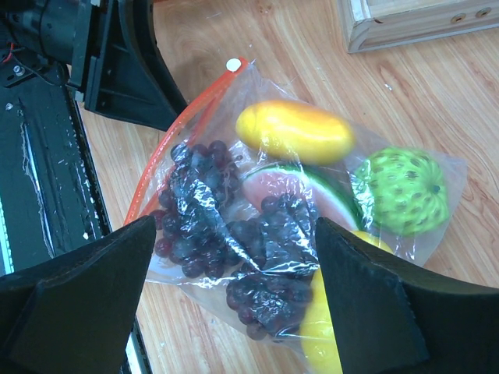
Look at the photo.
Quick one: tapping the green leafy ball to move it nearer the yellow fruit at [288, 128]. right or left side, as seen in the image?
right

If the yellow fruit at [288, 128] were shoved sideways into the green leafy ball, which side of the yellow fruit at [288, 128] would take the hit, right or left, as the camera sees it?
right

With a dark bar growing down from the image's top, would the yellow fruit at [288, 128] stay uncovered longer than the green leafy ball?
no

